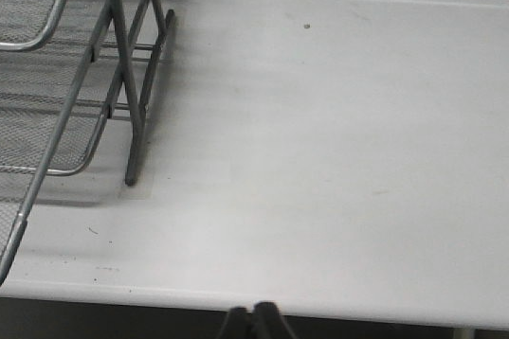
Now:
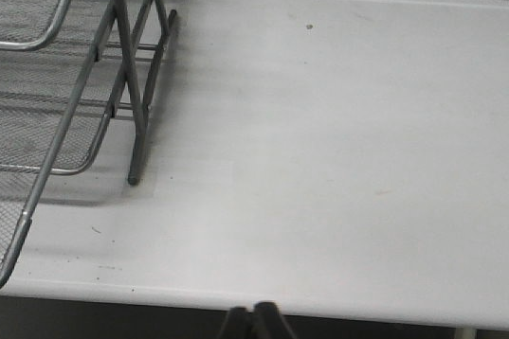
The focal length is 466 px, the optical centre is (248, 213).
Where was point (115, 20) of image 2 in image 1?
[111, 20]
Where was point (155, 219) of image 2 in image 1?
[153, 219]
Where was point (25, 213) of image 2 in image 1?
[20, 215]
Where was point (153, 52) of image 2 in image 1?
[149, 52]
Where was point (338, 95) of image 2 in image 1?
[336, 94]
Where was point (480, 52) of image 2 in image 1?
[477, 51]
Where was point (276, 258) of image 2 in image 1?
[274, 259]
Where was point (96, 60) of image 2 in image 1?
[92, 60]
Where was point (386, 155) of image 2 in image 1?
[384, 155]
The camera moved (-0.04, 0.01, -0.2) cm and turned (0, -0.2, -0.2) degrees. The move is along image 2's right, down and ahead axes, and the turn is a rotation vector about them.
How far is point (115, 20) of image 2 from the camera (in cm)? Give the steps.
In image 1: (111, 20)
Lens distortion: small
With the camera's turn undone = (111, 20) rotated by (0, 0.2, 0.2) degrees = (113, 20)
Parallax in x = 113 - 115 = -2 px, too small to triangulate
Estimated depth: about 41.0 cm
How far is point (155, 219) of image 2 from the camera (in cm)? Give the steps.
In image 1: (153, 219)
Lens distortion: small
With the camera's turn undone = (153, 219) rotated by (0, 0.2, 0.2) degrees = (155, 219)
Parallax in x = 155 - 155 = 0 px, too small to triangulate
Estimated depth: about 43.6 cm
